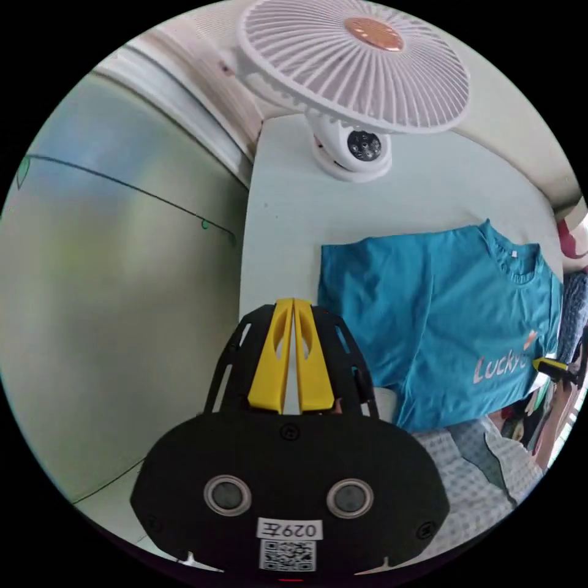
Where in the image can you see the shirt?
[441,318]

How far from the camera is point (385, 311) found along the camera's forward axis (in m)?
0.21

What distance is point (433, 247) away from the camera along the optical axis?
17.8 cm

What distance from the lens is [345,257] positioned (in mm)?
212

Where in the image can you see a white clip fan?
(355, 67)

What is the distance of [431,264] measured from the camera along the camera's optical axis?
184mm

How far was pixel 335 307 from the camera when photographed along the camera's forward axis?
8.71 inches

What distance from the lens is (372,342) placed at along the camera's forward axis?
0.22 metres

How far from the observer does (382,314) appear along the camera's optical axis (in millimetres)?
209

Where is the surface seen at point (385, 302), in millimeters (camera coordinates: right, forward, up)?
(115, 207, -2)

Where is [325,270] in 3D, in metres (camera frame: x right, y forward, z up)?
(0.037, 0.221, 0.040)

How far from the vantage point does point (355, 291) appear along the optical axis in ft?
0.69
